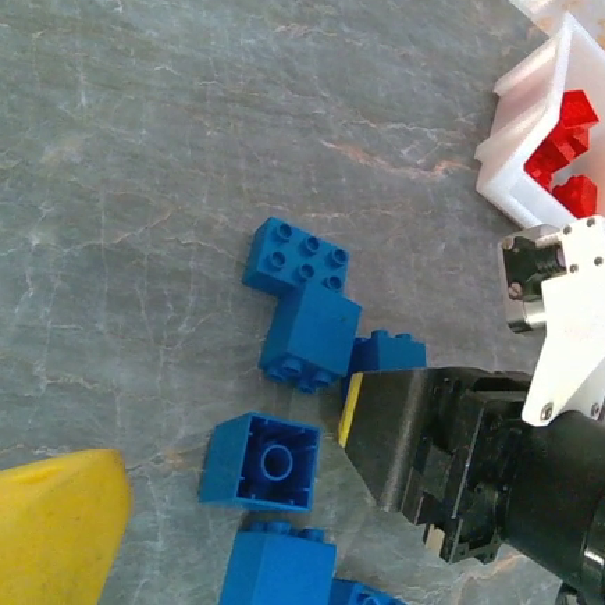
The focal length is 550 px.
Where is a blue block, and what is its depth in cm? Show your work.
Pixel: (260, 465)
Endpoints: (254, 509), (268, 417)
Apparent size = √((268 - 254)² + (509 - 417)²) = 93 px
Physical size ≈ 3.3 cm
Depth = focal length × physical size / apparent size = 550 × 3.3 / 93 = 19.5 cm
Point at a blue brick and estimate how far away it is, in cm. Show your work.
Pixel: (278, 563)
Endpoints: (228, 563), (333, 563)
Apparent size = 333 - 228 = 105 px
Physical size ≈ 4.1 cm
Depth = focal length × physical size / apparent size = 550 × 4.1 / 105 = 21.5 cm
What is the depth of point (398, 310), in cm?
32.8
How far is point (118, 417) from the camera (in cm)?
21.9
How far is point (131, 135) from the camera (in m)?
0.265
